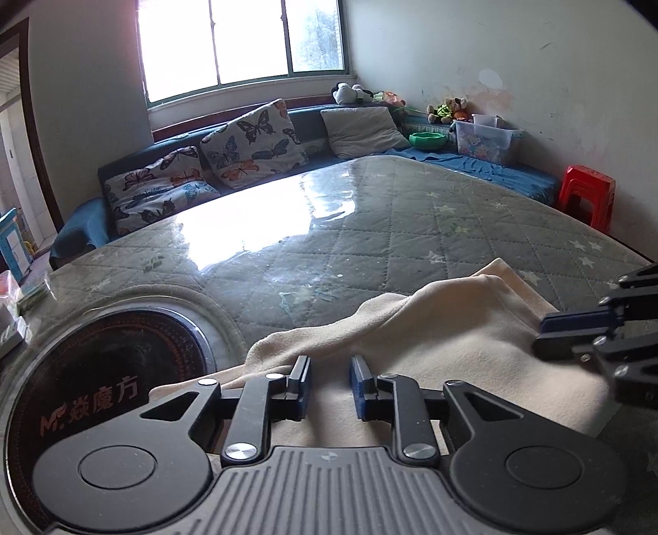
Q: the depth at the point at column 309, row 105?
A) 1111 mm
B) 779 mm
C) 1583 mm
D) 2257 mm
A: D
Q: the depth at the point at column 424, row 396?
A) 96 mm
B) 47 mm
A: A
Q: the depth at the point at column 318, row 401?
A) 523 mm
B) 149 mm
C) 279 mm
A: B
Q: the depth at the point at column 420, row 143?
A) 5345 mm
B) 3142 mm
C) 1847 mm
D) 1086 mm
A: C
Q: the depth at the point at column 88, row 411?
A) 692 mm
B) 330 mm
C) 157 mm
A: C
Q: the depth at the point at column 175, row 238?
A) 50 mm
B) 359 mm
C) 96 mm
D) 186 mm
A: B
